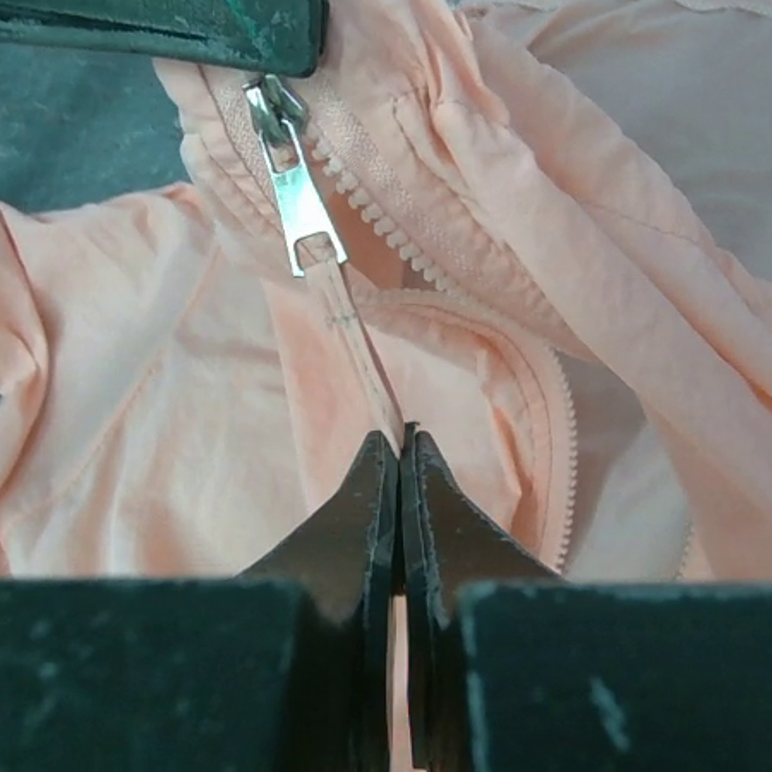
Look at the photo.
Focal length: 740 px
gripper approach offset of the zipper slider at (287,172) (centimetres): 2.5
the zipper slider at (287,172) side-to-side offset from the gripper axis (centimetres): 1.9 left
